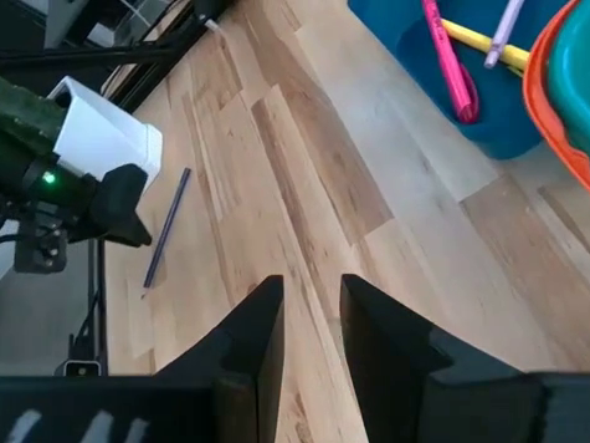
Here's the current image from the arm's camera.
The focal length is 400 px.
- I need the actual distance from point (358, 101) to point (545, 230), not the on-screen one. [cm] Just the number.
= 20.0
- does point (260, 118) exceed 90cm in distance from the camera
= no
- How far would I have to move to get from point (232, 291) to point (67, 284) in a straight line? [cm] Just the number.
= 264.3
